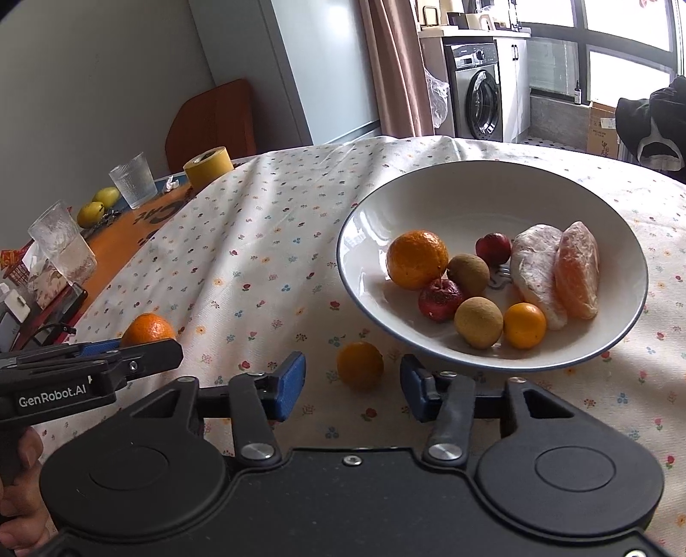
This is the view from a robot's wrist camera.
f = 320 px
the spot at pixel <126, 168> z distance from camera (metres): 0.493
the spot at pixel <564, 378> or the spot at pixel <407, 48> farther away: spot at pixel <407, 48>
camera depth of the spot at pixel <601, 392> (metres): 0.126
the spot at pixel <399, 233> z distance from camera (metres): 0.240
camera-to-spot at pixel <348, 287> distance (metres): 0.170
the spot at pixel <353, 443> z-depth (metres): 0.146
